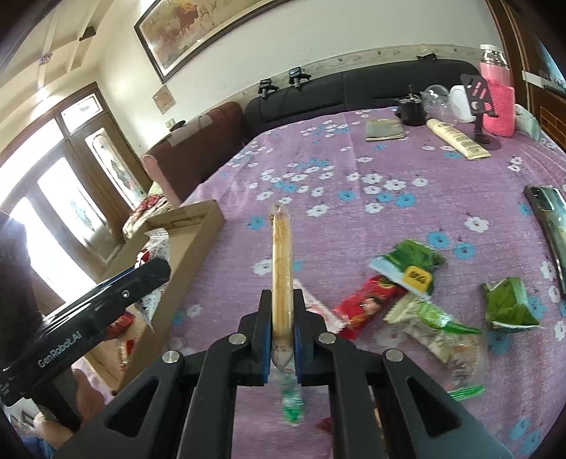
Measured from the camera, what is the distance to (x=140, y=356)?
0.165 metres

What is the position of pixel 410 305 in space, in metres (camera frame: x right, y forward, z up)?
(0.087, 0.124, -0.045)

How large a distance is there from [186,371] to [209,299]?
0.573ft

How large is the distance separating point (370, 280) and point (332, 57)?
1681mm

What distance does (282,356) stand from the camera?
87 millimetres

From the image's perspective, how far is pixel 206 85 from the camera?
1611mm

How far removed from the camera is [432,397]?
0.135 ft

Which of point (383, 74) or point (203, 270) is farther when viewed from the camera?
point (383, 74)

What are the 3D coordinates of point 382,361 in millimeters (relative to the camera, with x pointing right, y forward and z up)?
(36, 64, -44)

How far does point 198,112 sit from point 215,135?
0.777 metres

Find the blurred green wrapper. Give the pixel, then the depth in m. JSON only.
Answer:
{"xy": [291, 405], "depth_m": 0.115}

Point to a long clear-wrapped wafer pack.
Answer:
(282, 254)

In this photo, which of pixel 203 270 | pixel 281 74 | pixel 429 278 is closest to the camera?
pixel 429 278

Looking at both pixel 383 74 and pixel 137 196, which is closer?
pixel 383 74

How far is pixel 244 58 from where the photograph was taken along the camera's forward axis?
4.336ft

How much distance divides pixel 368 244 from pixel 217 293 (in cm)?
16.8

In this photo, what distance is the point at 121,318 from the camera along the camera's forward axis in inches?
9.00

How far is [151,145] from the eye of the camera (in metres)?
2.467

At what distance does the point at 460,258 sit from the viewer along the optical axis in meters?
0.142
